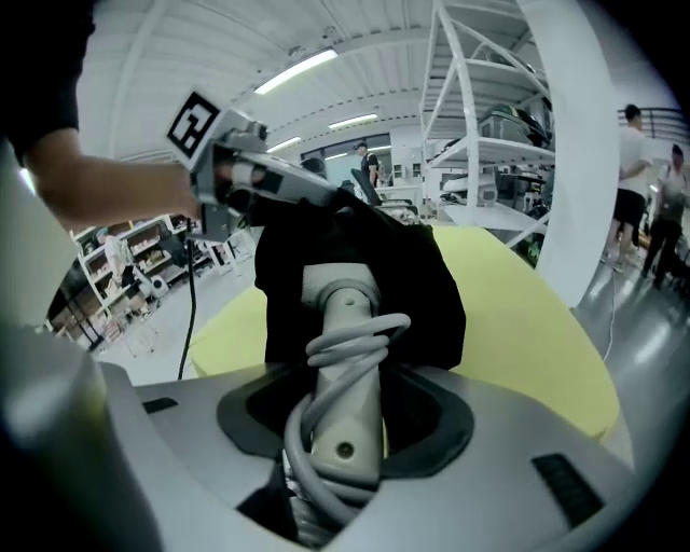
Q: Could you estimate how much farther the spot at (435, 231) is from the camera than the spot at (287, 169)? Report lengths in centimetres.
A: approx. 37.2 cm
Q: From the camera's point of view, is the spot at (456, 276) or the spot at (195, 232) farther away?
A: the spot at (456, 276)
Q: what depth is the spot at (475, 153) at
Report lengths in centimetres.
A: approx. 48.9 cm
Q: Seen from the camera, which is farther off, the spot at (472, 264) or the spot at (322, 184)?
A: the spot at (472, 264)
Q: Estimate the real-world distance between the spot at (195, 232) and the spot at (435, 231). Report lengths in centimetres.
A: approx. 60.2 cm
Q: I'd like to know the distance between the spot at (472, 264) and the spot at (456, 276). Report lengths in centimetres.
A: approx. 6.7 cm
